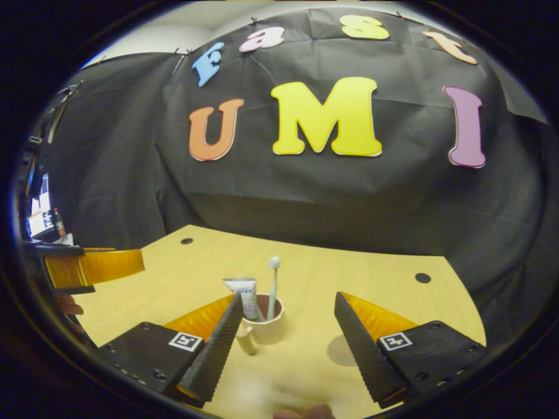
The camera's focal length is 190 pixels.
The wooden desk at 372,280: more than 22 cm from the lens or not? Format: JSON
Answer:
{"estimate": true}
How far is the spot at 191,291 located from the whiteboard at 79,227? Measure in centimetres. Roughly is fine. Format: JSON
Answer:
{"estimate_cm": null}
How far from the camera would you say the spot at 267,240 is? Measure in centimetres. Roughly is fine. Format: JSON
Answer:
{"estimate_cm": 66}
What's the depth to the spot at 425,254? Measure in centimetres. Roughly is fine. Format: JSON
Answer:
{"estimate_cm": 48}
